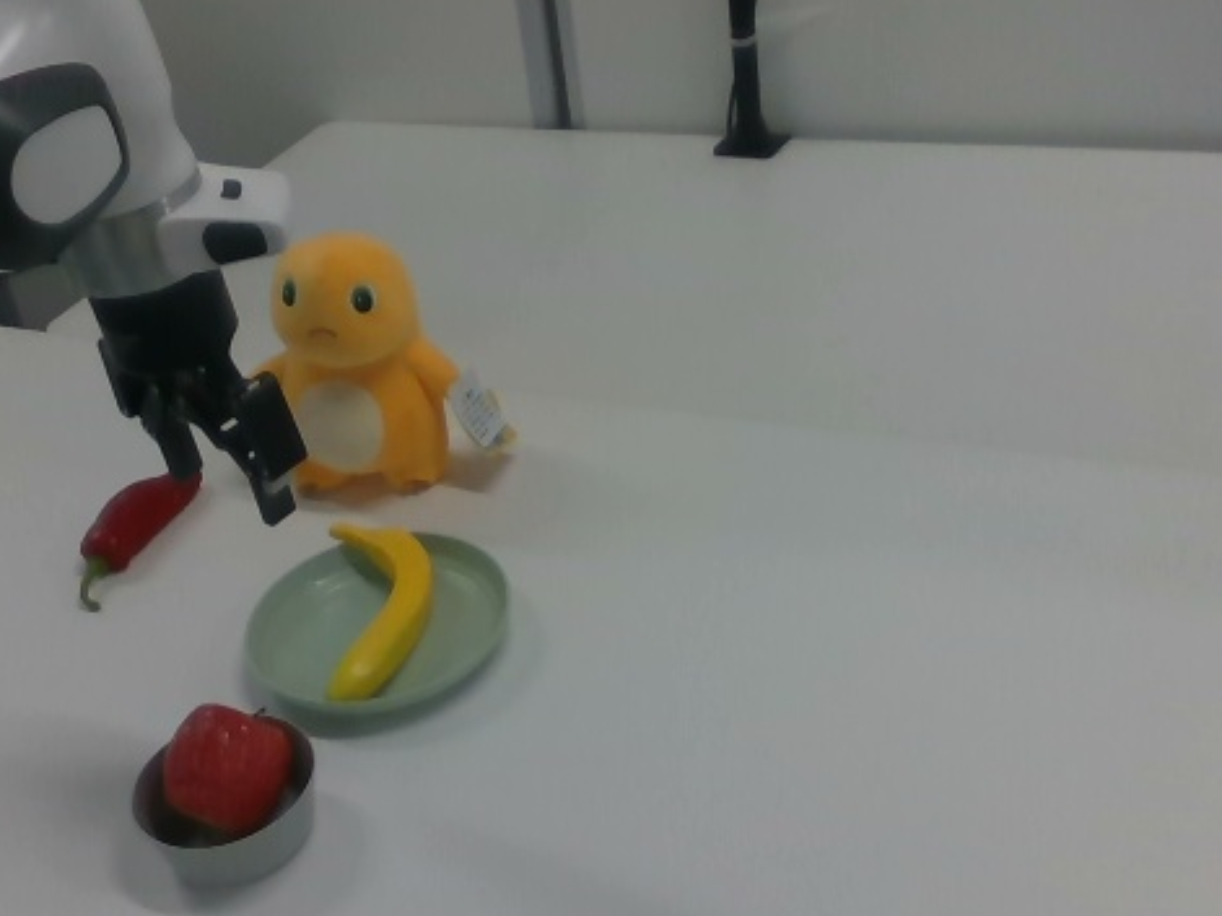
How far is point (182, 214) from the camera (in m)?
0.829
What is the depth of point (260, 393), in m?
0.882
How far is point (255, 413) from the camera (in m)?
0.882
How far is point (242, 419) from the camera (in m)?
0.884
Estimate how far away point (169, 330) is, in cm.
86.7
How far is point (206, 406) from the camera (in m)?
0.908
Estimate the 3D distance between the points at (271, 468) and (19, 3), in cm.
28.3
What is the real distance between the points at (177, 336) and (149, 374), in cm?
3.1
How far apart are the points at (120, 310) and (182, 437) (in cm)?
14.8
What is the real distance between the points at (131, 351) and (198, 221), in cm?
9.1
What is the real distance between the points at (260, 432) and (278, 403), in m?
0.020
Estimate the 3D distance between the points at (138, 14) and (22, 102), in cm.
10.1
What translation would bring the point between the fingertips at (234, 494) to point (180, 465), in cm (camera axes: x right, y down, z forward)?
-3.8, -1.8, 1.8
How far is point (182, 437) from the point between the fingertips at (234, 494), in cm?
5.2
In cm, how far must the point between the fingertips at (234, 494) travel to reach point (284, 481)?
6.3
